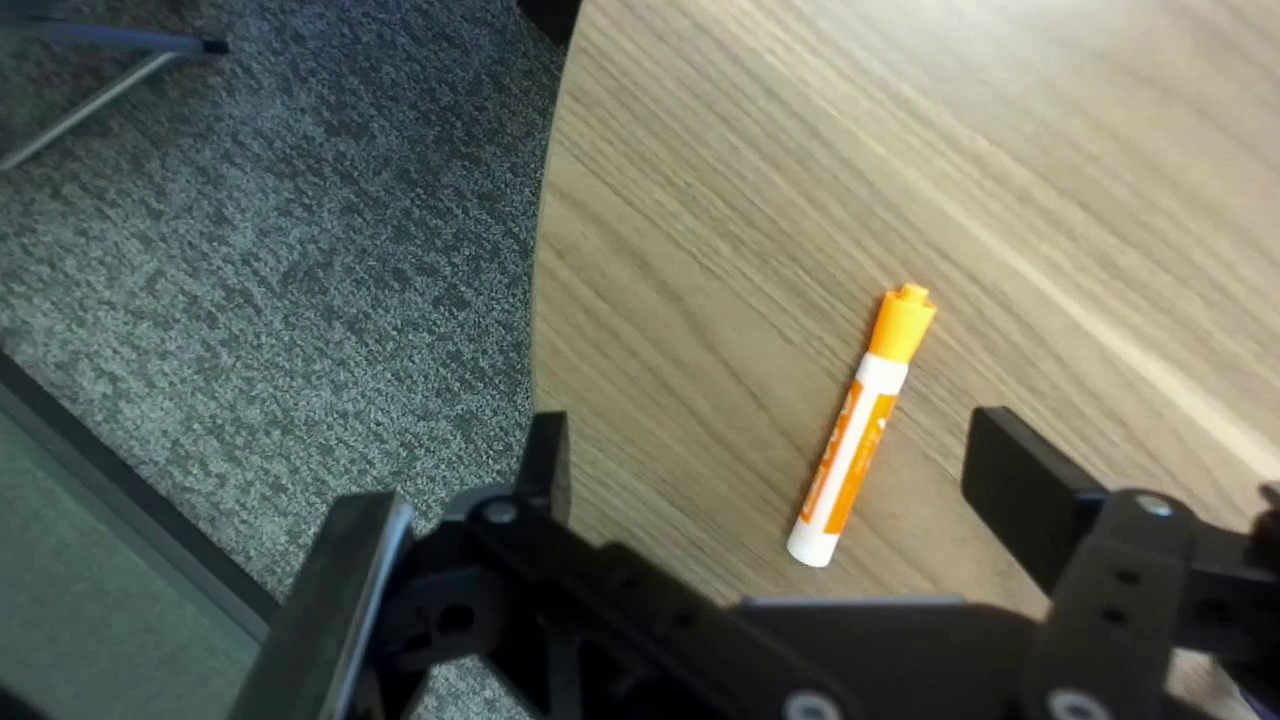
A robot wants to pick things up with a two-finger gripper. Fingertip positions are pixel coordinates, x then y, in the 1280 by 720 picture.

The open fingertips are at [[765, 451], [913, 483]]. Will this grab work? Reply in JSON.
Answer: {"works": true}

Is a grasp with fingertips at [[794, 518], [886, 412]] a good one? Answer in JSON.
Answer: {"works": false, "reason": "too_narrow"}

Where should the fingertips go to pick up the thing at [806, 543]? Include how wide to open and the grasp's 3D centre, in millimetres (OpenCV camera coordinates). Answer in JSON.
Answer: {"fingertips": [[781, 421], [919, 473]], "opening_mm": 60, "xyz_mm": [86, 35, 308]}

